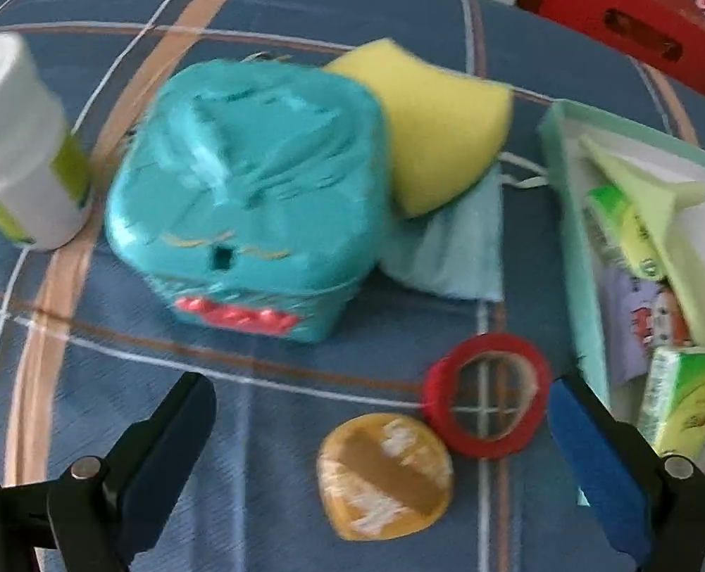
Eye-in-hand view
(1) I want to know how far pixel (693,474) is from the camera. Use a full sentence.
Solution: Relative to the camera, pixel (693,474) sits at a depth of 6 cm.
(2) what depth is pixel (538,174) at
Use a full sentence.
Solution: The distance between the camera and pixel (538,174) comes out to 24 cm.
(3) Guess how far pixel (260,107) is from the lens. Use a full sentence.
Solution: Relative to the camera, pixel (260,107) sits at a depth of 12 cm.
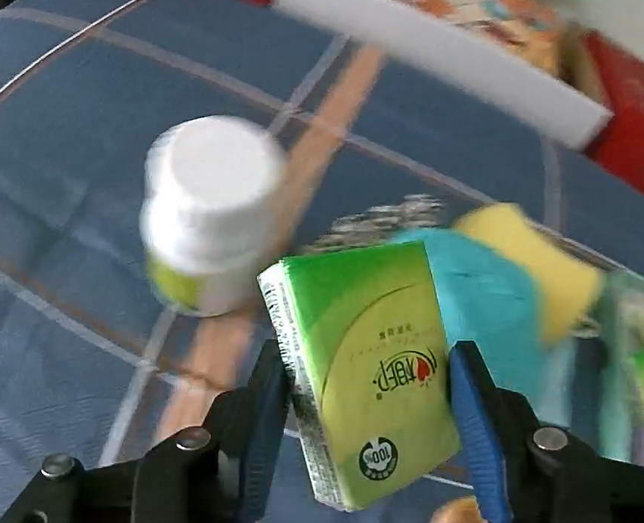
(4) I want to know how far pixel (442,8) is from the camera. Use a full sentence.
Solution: Relative to the camera, pixel (442,8) sits at a depth of 49 cm.
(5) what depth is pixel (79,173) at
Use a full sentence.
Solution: The distance between the camera and pixel (79,173) comes out to 27 cm.
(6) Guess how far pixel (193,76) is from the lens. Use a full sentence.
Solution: Relative to the camera, pixel (193,76) sits at a depth of 34 cm.
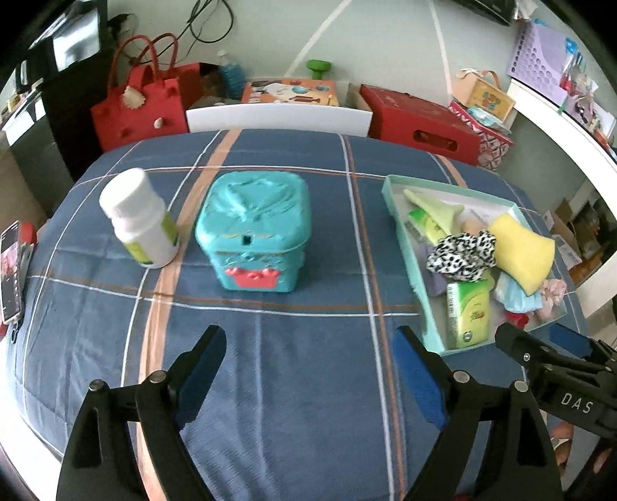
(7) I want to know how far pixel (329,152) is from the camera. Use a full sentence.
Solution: Relative to the camera, pixel (329,152) sits at a depth of 36 cm.
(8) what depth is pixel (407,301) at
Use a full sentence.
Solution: The distance between the camera and pixel (407,301) comes out to 22 cm.
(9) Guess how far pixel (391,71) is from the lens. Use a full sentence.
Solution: Relative to the camera, pixel (391,71) sits at a depth of 54 cm.
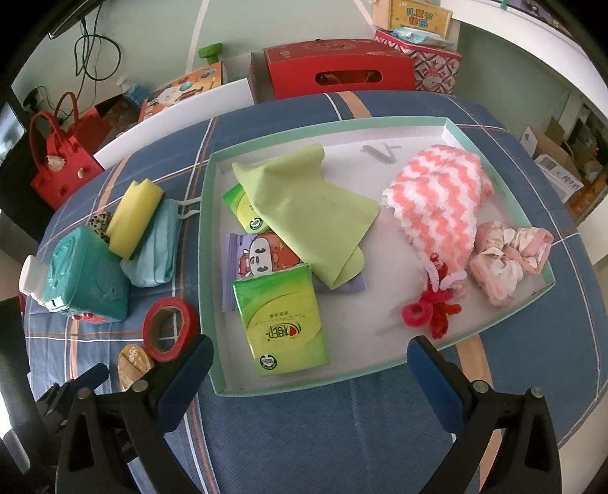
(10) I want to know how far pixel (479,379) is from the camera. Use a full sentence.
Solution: Relative to the camera, pixel (479,379) sits at a depth of 13 cm.
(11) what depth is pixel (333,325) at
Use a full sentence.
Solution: The distance between the camera and pixel (333,325) comes out to 16 cm.
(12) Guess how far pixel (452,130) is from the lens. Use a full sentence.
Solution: Relative to the camera, pixel (452,130) sits at a depth of 21 cm.
